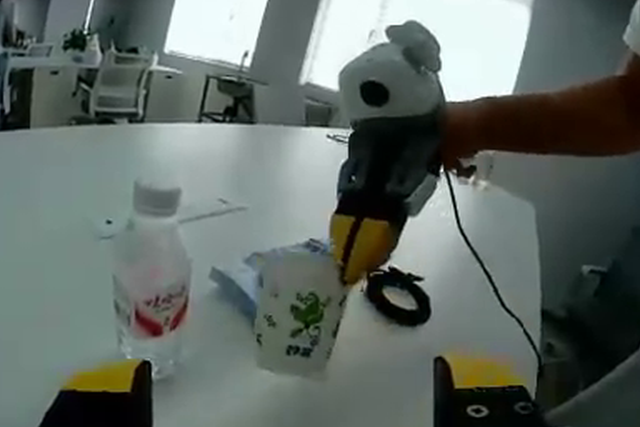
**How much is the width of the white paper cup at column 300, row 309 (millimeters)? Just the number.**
58

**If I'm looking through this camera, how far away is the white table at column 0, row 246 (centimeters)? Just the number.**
33.8

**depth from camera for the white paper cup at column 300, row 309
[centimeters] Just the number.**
22.9

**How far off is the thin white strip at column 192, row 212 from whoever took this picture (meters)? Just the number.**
0.575

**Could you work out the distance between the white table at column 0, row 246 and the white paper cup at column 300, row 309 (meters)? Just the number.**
0.402

